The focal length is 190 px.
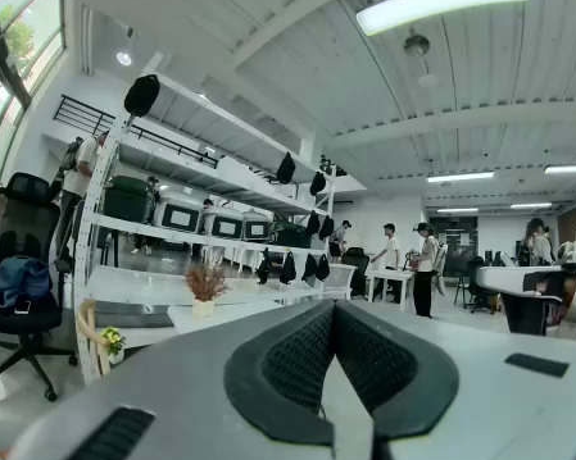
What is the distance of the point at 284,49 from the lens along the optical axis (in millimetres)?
1479

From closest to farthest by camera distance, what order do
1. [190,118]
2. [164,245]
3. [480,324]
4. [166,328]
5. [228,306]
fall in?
1. [228,306]
2. [190,118]
3. [166,328]
4. [480,324]
5. [164,245]

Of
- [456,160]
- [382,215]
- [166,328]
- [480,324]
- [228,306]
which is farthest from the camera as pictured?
[382,215]

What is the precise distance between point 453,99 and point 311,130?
1.955 m

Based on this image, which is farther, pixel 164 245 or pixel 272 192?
pixel 164 245

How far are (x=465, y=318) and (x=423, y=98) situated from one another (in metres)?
3.491

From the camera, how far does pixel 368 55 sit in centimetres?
131.3

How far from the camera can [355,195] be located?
5128 mm

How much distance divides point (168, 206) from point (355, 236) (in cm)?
473.3

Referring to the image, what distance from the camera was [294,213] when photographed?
2.333 meters

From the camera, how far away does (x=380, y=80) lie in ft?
5.126

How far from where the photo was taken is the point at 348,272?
7.247ft

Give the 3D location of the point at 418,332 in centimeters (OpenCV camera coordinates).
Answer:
(5.1, 4.4, 6.4)

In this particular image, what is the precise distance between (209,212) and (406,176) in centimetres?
413.1

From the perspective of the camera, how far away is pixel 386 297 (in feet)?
12.822

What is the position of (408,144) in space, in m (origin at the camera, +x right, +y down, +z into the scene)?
(1.944, -1.406, 2.570)

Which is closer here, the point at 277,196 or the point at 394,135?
the point at 277,196

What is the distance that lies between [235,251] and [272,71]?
3.900 metres

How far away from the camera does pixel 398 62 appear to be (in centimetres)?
126.4

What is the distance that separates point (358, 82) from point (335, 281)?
7.722 feet

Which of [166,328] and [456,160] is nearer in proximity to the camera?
[166,328]

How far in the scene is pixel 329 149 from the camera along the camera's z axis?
9.951 feet

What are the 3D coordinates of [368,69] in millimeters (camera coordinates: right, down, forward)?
(768, -1662, 1478)
